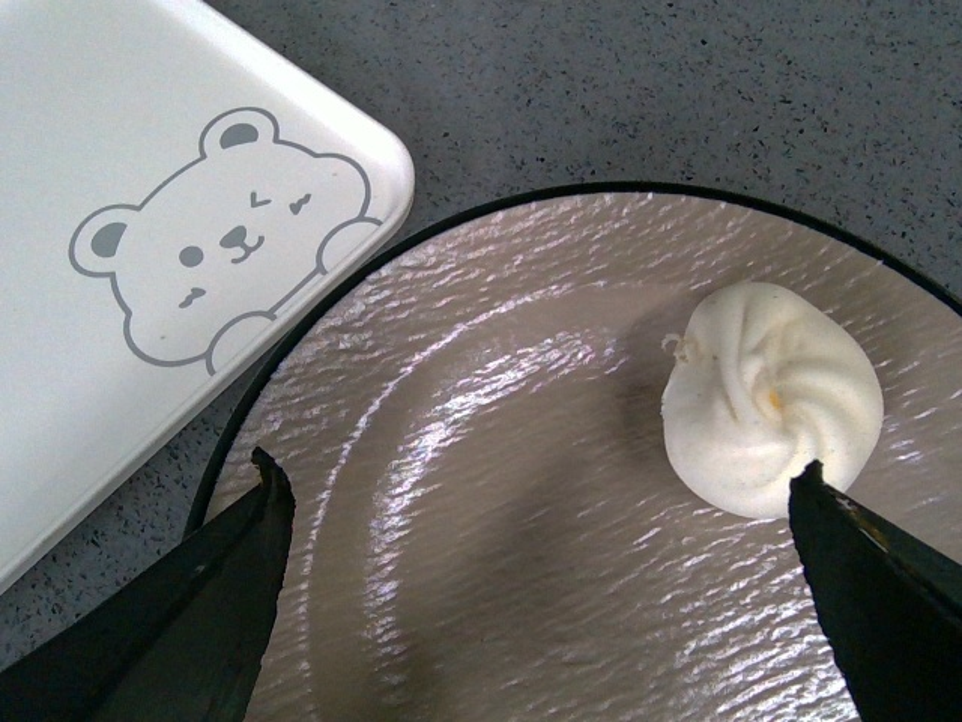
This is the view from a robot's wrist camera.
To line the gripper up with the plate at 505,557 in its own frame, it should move 2 millimeters to the left and 55 millimeters down.
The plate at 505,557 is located 66 millimeters from the end effector's fingertips.
